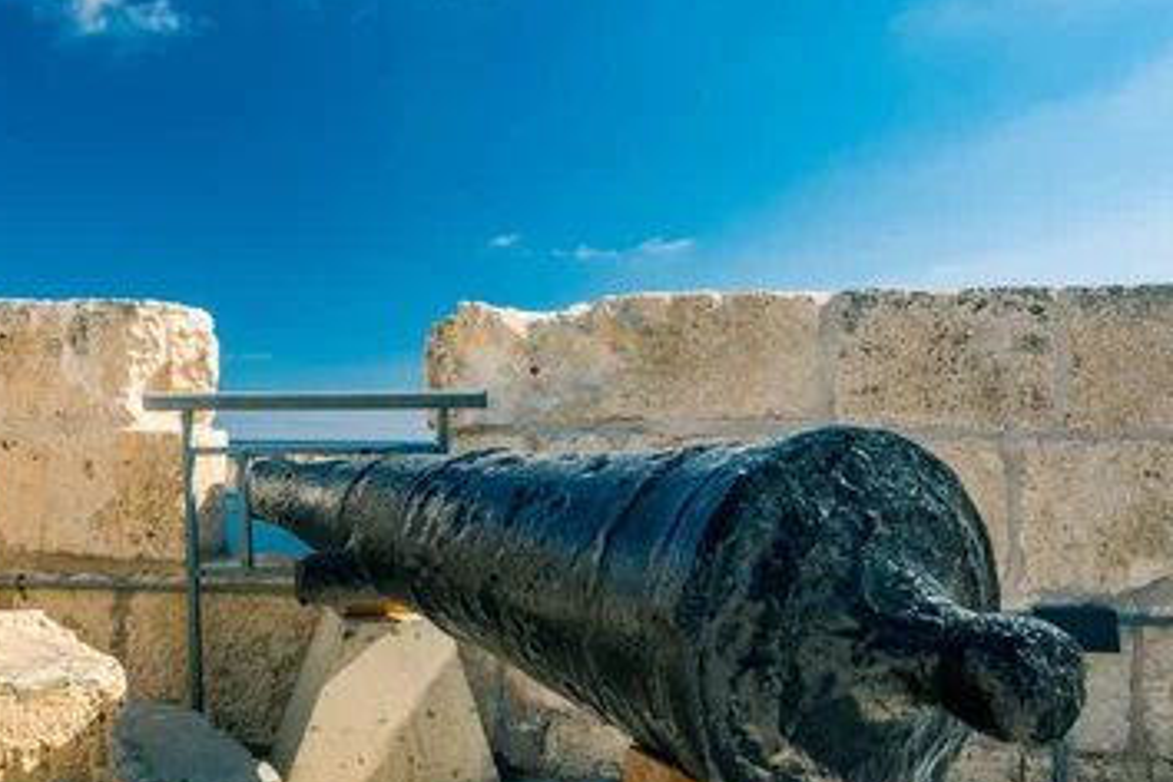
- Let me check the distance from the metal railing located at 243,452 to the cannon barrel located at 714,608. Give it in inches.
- ~106.1 in
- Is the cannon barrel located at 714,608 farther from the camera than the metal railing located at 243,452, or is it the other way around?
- the metal railing
